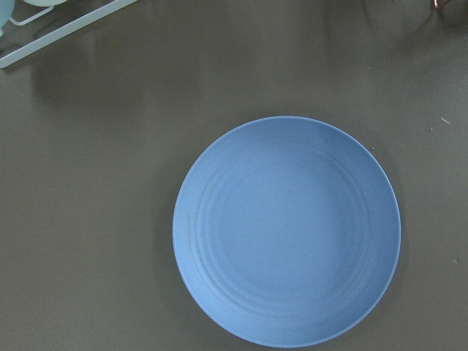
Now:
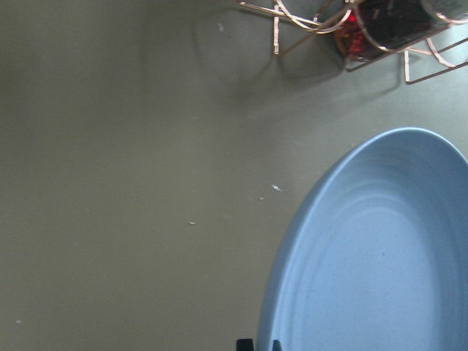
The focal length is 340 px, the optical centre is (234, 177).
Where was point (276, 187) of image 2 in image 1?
[444, 120]
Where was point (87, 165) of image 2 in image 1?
[295, 109]
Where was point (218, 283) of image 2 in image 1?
[397, 197]
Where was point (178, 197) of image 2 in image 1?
[360, 129]
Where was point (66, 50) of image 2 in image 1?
[277, 32]
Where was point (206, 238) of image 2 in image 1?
[385, 161]
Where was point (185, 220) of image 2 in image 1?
[366, 147]
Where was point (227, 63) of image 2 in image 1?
[393, 22]
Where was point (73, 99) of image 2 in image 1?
[283, 64]
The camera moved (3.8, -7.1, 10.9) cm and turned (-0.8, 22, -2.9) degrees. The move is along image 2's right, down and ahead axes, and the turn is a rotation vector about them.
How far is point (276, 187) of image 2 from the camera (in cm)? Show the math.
In image 1: (444, 120)
Lens distortion: small
Without the rotation = (444, 120) rotated by (0.8, -22, 2.9) degrees = (295, 129)
Shift in y = 129 − 187 = -58 px
Pixels from centre = 129 − 177 = -48 px
Depth = (focal length × move down − pixels from centre × move ahead) ÷ shift = (340 × (-7.1) − (-48) × 10.9) ÷ (-58) = (-2414 − (-523.2)) ÷ (-58) = -1890.8 ÷ (-58) = 32.6 cm
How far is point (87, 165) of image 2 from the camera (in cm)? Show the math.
In image 1: (295, 109)
Lens distortion: small
Without the rotation = (295, 109) rotated by (0.8, -22, 2.9) degrees = (166, 104)
Shift in x = 166 − 87 = 79 px
Pixels from centre = 166 − 234 = -68 px
Depth = (focal length × move right − pixels from centre × move ahead) ÷ shift = (340 × 3.8 − (-68) × 10.9) ÷ 79 = (1292 − (-741.2)) ÷ 79 = 2033.2 ÷ 79 = 25.7 cm
